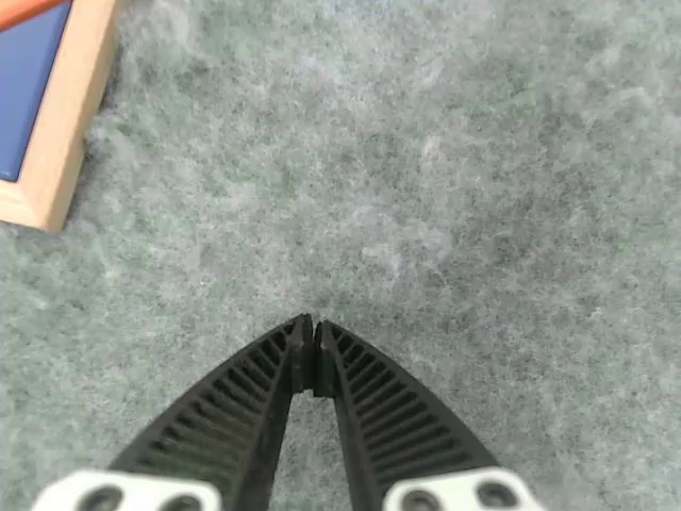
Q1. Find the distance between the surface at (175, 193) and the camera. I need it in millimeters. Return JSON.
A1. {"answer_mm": 134}

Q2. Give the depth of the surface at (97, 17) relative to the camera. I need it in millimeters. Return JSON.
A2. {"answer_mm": 126}

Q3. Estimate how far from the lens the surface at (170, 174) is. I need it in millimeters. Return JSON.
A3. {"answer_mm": 135}

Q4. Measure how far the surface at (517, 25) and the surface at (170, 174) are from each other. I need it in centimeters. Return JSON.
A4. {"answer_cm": 11.6}

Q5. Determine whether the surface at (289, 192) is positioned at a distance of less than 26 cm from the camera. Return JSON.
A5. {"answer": true}

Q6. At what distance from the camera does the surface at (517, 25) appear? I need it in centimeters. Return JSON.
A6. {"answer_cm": 15.3}

